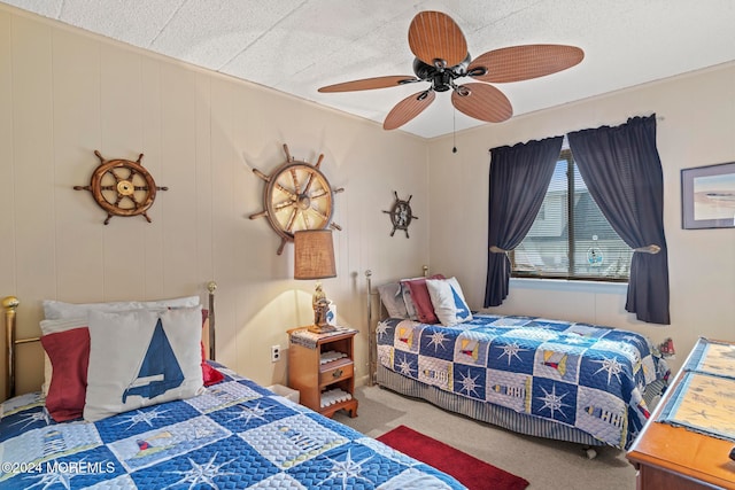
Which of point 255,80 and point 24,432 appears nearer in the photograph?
point 24,432

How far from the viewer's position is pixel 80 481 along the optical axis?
1163 millimetres

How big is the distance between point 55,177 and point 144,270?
0.67 metres

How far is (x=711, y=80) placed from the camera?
2756 millimetres

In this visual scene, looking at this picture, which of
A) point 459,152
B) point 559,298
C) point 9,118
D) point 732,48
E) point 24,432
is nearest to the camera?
point 24,432

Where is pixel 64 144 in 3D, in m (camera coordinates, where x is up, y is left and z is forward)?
(0.55, 1.66, 2.08)

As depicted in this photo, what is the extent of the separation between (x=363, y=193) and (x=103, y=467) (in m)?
2.90

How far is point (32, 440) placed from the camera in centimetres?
142

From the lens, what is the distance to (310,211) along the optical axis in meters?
3.21

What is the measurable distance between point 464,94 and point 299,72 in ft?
4.07

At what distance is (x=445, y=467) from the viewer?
2297 mm

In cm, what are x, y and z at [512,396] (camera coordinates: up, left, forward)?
(-105, -100, 262)

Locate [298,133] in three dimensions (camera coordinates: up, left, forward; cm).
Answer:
(93, 58, 317)

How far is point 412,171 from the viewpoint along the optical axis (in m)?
4.29

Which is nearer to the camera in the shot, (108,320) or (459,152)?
(108,320)

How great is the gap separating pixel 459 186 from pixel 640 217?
1.70 m

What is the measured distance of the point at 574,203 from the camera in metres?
3.48

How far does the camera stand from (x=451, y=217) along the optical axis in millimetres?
4277

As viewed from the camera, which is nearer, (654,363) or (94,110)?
(94,110)

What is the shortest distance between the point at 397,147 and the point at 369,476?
136 inches

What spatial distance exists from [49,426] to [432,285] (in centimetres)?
270

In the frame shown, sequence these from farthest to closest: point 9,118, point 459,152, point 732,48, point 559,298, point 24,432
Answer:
point 459,152, point 559,298, point 732,48, point 9,118, point 24,432

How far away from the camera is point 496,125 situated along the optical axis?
391cm
